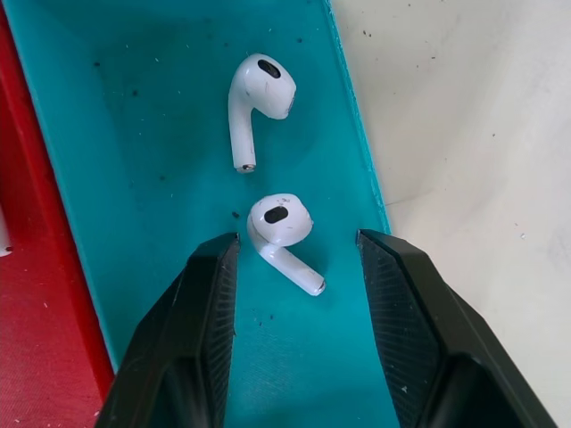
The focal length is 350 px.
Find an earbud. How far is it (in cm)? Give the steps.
Position in the image: (262, 85)
Opposite edges: (233, 163), (274, 61)
Span in pixels = sqrt((274 - 233)^2 + (163 - 61)^2) = 110 px
Real span ≈ 3.3 cm
Depth = focal length * real span / span in pixels = 350 * 3.3 / 110 = 10.5 cm
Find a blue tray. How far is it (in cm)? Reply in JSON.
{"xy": [129, 76], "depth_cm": 12.0}
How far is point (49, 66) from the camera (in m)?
0.09
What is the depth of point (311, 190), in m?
0.12
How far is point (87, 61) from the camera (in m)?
0.12
